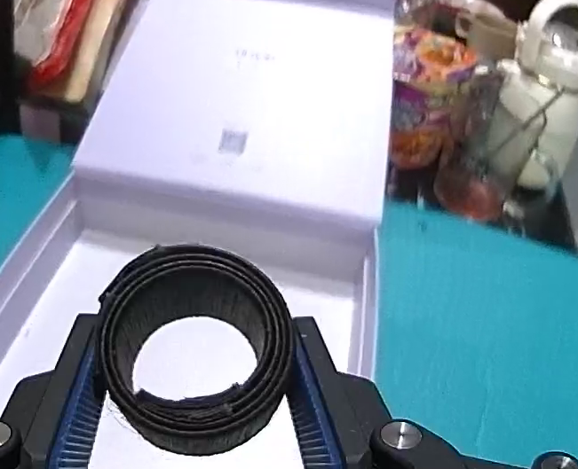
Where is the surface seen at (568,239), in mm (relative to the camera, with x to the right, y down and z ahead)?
(278, 10, 492)

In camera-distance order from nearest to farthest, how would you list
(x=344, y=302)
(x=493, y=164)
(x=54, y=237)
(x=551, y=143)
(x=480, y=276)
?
(x=54, y=237), (x=344, y=302), (x=480, y=276), (x=493, y=164), (x=551, y=143)

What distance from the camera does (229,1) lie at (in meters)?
0.452

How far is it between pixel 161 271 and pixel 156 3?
408 mm

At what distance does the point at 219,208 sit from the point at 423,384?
0.589 ft

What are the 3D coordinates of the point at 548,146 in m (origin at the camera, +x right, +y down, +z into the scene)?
(0.258, -0.079, 0.492)

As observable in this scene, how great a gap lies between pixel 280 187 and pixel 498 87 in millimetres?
262

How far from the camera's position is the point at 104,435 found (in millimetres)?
282

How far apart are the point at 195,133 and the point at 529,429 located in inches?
12.19

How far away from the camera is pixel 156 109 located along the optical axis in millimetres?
391

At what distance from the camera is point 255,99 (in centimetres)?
40.0

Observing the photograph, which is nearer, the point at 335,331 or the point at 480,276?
the point at 335,331

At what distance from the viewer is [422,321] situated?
0.377 metres

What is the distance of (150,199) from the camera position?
37.1cm

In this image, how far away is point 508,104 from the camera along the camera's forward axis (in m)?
0.472

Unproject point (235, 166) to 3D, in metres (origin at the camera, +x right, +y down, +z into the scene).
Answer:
(-0.036, -0.047, 0.373)

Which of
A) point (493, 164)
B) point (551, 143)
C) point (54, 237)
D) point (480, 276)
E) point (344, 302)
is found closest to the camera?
point (54, 237)

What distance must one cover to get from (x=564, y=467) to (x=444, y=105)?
1.474 feet

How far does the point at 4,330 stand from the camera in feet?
0.992

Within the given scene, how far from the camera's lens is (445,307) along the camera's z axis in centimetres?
38.8

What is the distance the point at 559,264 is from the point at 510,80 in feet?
0.603

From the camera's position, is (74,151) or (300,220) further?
(74,151)

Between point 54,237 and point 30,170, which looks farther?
point 30,170
